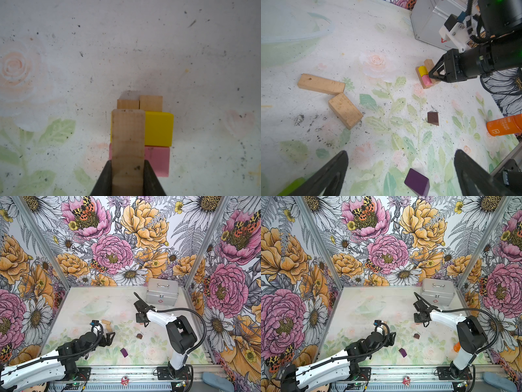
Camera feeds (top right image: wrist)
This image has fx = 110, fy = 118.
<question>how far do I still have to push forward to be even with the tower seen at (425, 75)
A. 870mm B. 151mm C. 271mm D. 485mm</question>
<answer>C</answer>
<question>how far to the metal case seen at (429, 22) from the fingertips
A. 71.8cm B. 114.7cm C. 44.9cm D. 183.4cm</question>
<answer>C</answer>
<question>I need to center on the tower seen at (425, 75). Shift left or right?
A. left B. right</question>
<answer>B</answer>
